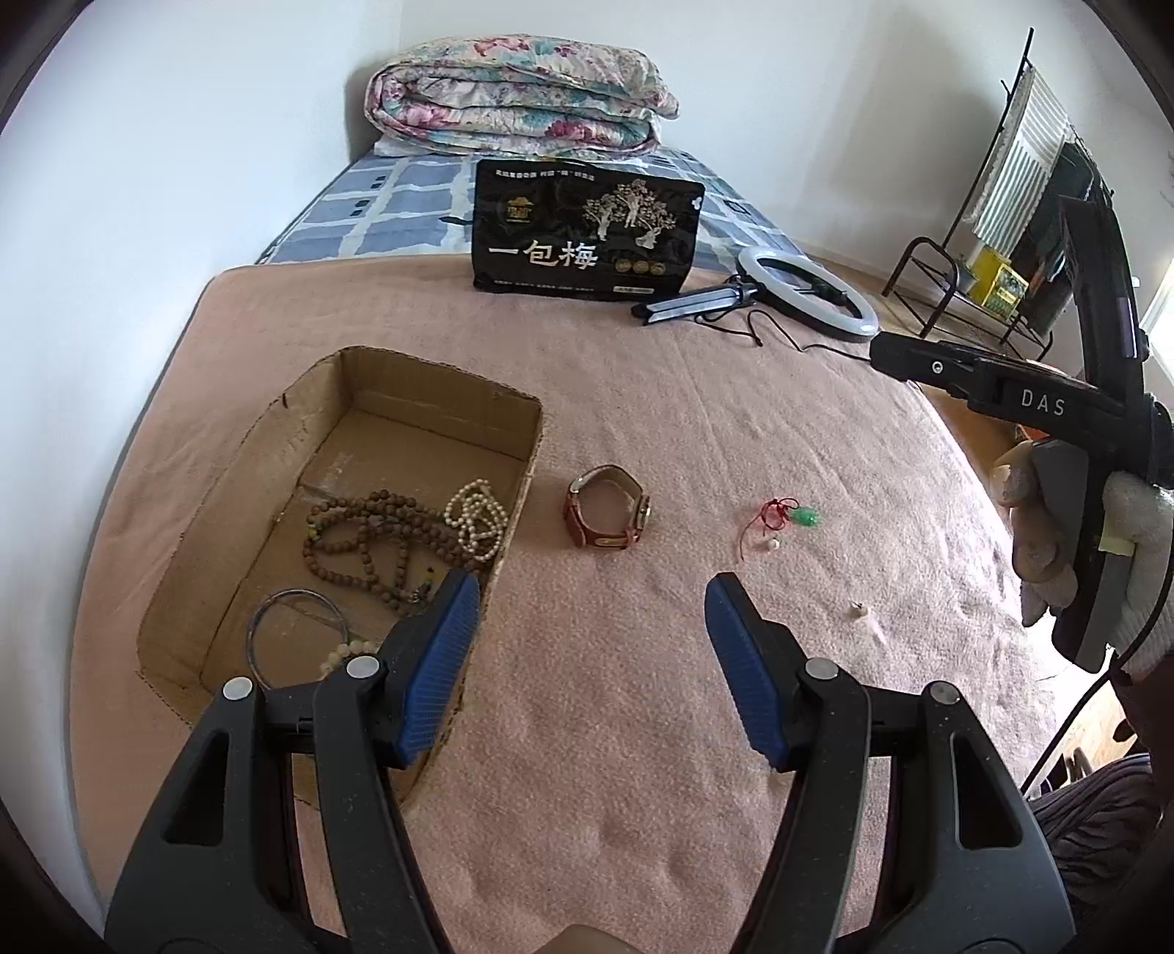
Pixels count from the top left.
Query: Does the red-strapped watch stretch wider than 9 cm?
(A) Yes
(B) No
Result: B
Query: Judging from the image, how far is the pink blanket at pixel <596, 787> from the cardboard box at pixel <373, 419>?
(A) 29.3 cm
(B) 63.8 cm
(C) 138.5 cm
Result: A
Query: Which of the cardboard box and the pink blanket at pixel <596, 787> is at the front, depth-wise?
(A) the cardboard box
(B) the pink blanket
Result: B
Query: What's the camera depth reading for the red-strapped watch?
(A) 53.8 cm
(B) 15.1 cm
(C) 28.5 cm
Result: C
